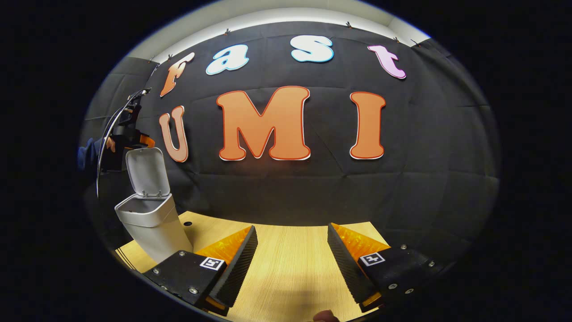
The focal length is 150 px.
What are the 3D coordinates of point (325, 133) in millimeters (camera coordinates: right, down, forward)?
(140, -129, 490)

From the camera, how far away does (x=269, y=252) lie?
0.443 m

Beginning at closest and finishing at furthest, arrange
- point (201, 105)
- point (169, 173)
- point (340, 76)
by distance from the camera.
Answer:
point (340, 76), point (201, 105), point (169, 173)

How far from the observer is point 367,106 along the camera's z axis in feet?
1.444

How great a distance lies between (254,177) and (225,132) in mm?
245

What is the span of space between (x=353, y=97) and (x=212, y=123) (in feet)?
1.919

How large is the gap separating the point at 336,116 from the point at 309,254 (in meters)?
0.586

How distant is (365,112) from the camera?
448 millimetres

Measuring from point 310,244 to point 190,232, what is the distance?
0.565 m

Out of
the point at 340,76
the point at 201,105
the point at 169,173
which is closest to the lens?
the point at 340,76

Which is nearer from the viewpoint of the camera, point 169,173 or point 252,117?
point 252,117

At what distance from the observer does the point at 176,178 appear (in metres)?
0.621

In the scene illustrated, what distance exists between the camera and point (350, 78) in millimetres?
425

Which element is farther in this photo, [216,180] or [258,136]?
[216,180]

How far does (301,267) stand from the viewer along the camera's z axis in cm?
35.8

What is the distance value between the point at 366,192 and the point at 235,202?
23.56 inches

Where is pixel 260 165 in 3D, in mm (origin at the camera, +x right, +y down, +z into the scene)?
(-103, 1, 549)

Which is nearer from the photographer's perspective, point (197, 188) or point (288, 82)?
point (288, 82)

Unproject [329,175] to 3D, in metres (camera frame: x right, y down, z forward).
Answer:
(0.167, 0.047, 0.532)

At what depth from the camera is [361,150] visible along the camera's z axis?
1.602 ft

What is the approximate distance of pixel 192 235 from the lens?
0.477 metres

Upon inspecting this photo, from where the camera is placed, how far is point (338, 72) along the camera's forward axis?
425 mm

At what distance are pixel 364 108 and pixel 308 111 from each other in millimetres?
225
